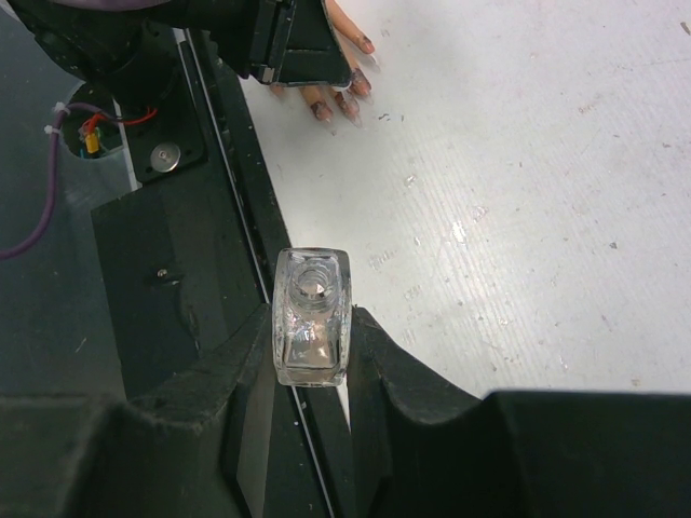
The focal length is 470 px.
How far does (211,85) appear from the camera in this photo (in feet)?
1.429

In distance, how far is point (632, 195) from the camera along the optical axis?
0.348 m

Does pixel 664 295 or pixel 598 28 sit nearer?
pixel 664 295

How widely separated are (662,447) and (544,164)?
366mm

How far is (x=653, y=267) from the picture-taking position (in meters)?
0.334

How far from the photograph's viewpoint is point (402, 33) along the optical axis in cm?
41.2

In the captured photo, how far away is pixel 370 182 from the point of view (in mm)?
384

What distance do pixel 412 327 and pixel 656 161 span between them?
21.5cm

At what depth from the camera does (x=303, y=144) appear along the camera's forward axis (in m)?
0.403

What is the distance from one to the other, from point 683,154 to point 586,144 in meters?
0.065

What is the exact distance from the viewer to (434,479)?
0.051 m

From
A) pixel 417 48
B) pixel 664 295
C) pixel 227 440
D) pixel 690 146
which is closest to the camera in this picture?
pixel 227 440

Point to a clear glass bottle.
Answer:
(309, 345)

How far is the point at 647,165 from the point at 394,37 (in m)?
0.226

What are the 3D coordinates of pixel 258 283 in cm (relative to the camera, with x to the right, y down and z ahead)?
(-7.1, 2.0, 38.2)

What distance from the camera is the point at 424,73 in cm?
39.9

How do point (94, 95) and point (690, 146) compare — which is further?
point (94, 95)

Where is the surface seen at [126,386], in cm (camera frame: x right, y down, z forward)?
(-18.0, 10.5, 37.6)
